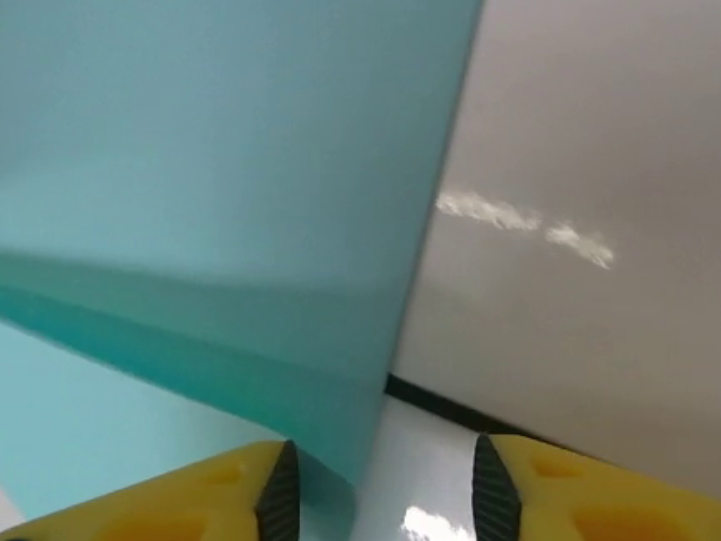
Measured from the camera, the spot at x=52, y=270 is 15.3 cm away.
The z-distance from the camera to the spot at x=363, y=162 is 11.8 cm.
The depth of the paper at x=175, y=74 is 13.3 cm.
